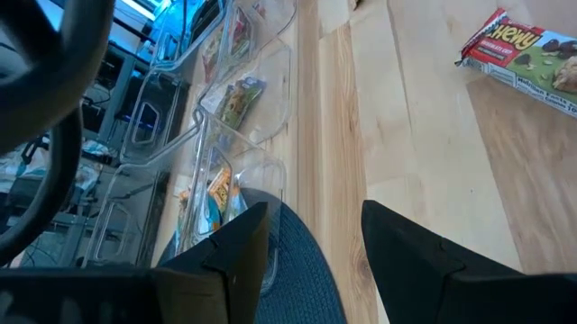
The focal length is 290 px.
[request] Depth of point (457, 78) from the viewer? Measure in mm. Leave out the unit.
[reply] 215
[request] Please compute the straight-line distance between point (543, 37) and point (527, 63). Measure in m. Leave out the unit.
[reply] 0.02
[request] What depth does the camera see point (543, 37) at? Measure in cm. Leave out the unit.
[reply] 17
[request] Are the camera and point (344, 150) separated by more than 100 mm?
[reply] Yep.
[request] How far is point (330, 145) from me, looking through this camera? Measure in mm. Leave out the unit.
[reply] 283
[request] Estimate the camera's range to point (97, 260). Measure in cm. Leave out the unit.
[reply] 38
